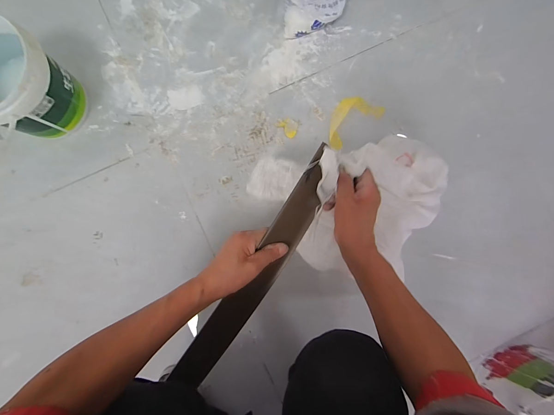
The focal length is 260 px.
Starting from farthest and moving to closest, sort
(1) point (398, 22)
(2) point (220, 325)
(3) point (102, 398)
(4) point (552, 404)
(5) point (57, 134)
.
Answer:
(1) point (398, 22) → (5) point (57, 134) → (4) point (552, 404) → (2) point (220, 325) → (3) point (102, 398)

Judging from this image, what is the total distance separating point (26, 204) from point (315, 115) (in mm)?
746

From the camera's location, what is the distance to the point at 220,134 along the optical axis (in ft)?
2.177

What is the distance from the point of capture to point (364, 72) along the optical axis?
69.0 centimetres

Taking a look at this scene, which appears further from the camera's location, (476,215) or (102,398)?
(476,215)

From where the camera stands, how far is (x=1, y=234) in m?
0.647

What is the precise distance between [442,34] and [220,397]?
3.558 feet

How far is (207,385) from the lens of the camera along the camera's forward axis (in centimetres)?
63.1

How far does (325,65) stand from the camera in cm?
68.1

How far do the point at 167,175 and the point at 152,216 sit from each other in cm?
10.5

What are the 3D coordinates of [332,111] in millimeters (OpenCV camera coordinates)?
(141, -244, 670)

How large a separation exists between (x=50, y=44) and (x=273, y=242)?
780mm

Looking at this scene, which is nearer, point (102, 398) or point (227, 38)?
point (102, 398)

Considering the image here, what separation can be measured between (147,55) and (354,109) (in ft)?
1.799

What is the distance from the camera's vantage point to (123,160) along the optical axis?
25.92 inches

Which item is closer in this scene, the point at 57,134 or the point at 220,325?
the point at 220,325

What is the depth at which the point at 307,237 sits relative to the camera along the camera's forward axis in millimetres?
427

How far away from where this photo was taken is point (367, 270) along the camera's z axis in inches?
13.79

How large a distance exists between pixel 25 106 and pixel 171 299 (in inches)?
20.09

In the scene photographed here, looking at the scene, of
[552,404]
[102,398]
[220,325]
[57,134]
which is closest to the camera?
[102,398]

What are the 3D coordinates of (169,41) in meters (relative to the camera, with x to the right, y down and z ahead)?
(-0.277, -0.430, 0.682)

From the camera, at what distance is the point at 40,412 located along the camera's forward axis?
0.235 m

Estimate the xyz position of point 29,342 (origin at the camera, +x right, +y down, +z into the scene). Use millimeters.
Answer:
(-616, 336, 659)
